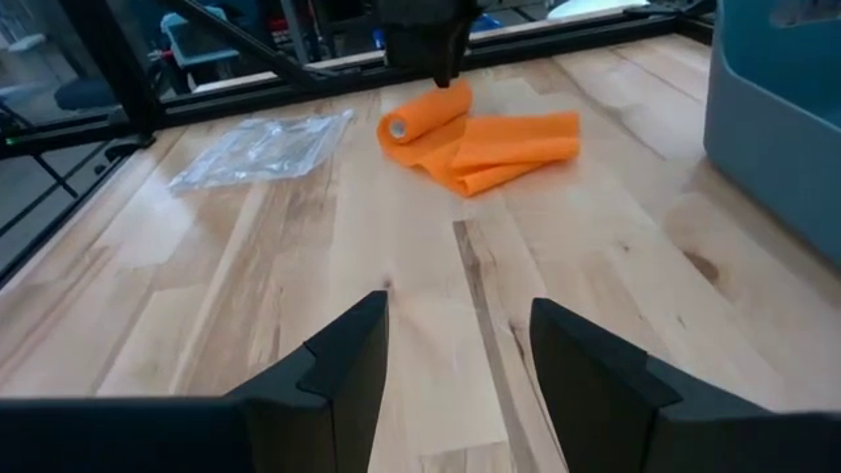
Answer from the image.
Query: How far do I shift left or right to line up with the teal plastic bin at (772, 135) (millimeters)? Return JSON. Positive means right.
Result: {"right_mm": 192}
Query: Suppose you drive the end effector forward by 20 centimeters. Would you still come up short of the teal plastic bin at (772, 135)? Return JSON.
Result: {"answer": false}
